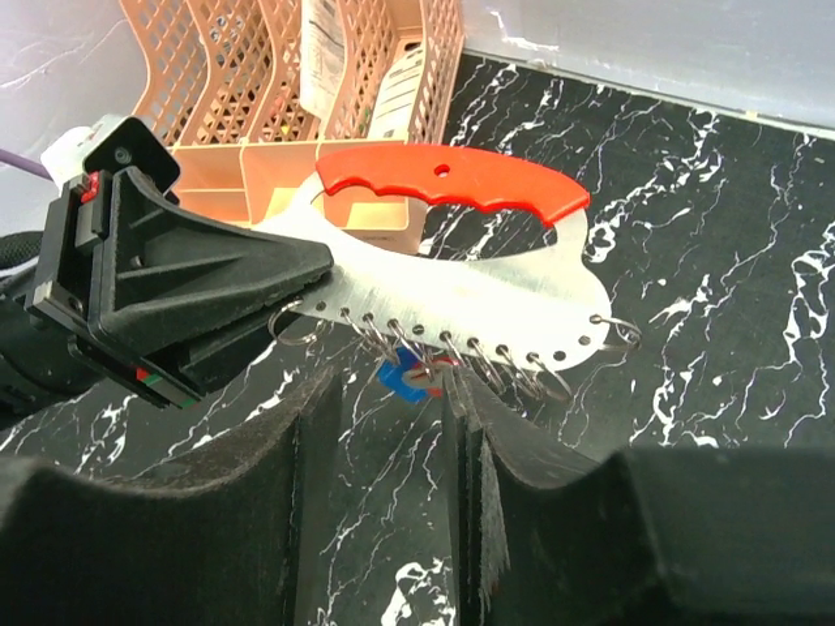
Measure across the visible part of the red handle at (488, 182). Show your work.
Real size ≈ 11.5 cm
Edges: (318, 159), (588, 197)
Apparent size = √((588 - 318)² + (197 - 159)²) = 273 px
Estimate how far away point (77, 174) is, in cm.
23.8
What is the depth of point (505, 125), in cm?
53.9
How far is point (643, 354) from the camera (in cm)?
39.9
